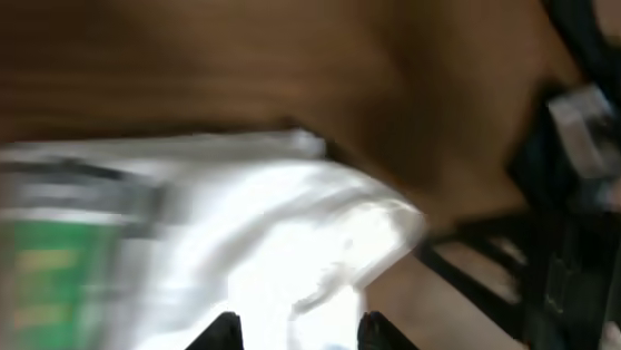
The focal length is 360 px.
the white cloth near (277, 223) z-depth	26.4 cm
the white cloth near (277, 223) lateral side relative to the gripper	left
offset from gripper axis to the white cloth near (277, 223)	left by 1.7 cm / down by 5.8 cm
